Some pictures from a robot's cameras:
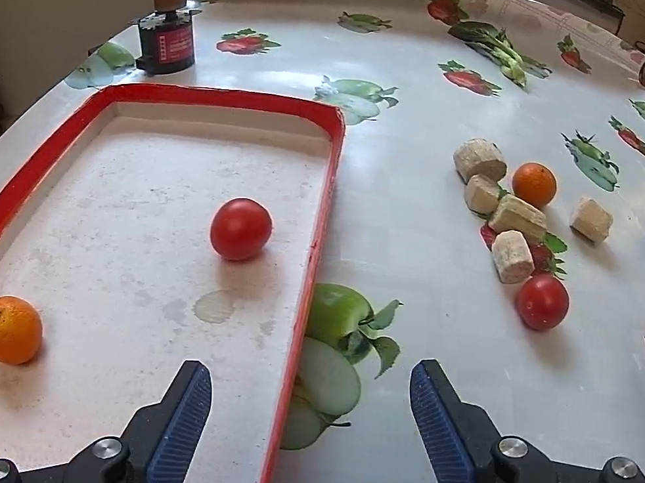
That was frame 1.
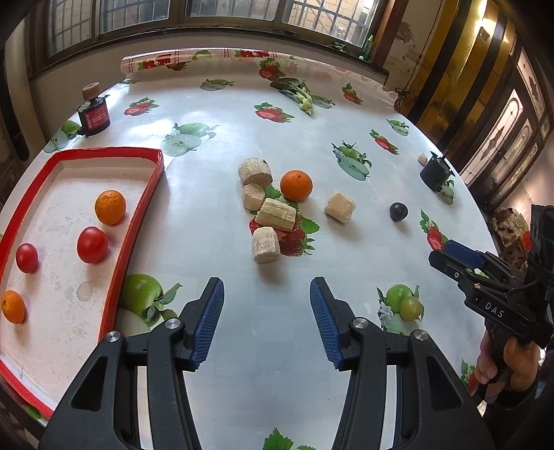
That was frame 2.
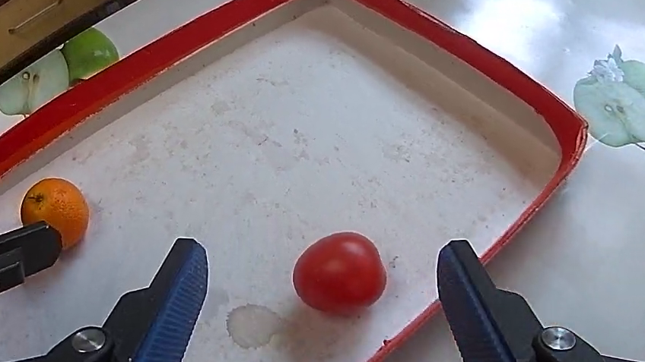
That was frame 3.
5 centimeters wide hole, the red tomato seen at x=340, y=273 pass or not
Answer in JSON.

{"value": true}

